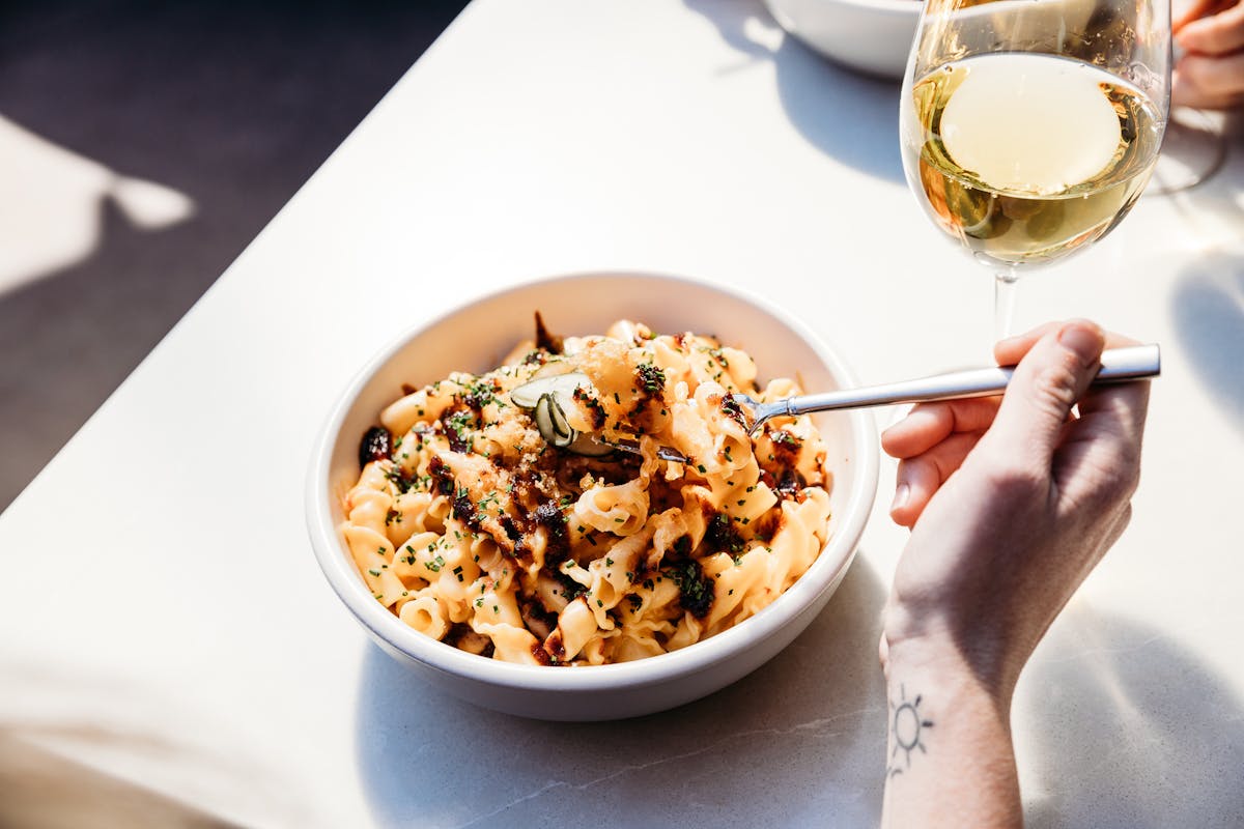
[request] Measure longest side of the silver fork at (913, 394).
[reply] 17.7 cm end to end.
[request] What's the distance from my viewpoint to the silver fork at (913, 394)?
[reply] I'd estimate 46.4 cm.
